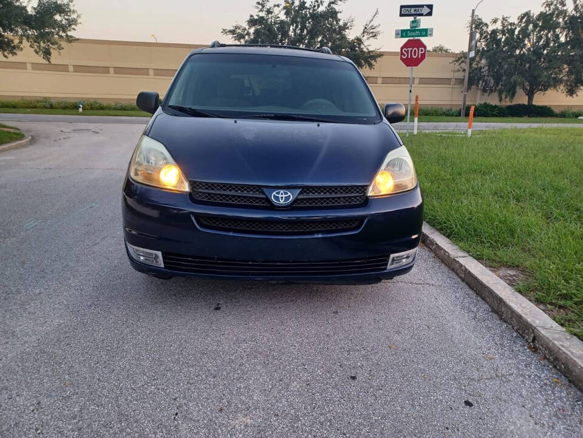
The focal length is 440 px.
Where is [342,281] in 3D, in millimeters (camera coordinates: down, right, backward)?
(384, 316, -2715)

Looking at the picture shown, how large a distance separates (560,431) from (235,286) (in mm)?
2101

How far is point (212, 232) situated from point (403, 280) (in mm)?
1754

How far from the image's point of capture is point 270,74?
3900 mm

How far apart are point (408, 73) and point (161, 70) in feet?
75.4

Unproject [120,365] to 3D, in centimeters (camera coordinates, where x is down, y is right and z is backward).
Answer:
(76, -89, -229)

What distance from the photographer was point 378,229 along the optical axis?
266 centimetres

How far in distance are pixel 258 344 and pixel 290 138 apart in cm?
134

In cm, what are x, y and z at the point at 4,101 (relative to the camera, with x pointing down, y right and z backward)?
(-874, -2146, -3294)

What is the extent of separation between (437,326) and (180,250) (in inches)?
66.0

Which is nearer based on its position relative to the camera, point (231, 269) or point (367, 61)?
point (231, 269)

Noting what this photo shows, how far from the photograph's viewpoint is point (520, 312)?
2.73m

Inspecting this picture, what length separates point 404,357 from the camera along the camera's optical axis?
2.45 metres

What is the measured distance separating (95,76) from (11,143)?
31.8m

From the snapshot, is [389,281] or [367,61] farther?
[367,61]

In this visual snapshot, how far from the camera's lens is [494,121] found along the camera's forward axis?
26.1 meters

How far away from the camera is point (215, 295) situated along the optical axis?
310 cm

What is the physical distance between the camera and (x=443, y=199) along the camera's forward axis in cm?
525

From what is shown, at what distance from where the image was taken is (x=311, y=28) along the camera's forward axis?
107ft

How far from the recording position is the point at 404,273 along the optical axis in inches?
114

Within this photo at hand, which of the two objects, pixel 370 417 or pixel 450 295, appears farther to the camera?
pixel 450 295

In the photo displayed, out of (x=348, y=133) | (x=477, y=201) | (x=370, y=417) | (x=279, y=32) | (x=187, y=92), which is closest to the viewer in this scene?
(x=370, y=417)

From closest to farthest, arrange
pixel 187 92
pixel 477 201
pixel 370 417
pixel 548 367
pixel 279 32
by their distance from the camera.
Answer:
pixel 370 417 → pixel 548 367 → pixel 187 92 → pixel 477 201 → pixel 279 32
